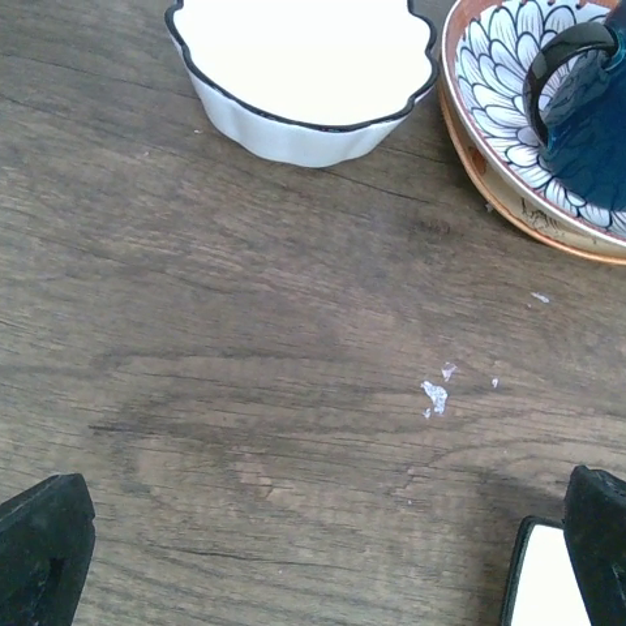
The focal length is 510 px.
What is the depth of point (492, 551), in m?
0.218
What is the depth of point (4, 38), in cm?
28.2
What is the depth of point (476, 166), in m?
0.263
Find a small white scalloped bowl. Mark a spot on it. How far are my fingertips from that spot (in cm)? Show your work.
Where the fingertips would meet: at (328, 503), depth ≈ 9.5 cm
Small white scalloped bowl: at (262, 59), depth ≈ 29.3 cm
Forward = object depth − fingertip depth = 29.3 − 9.5 = 19.8 cm
Right of the fingertips ≈ -3.7 cm
Down from the fingertips ≈ -18.4 cm
Distance = √(forward² + right² + down²) = √(19.8² + (-3.7)² + (-18.4)²) = 27.3 cm
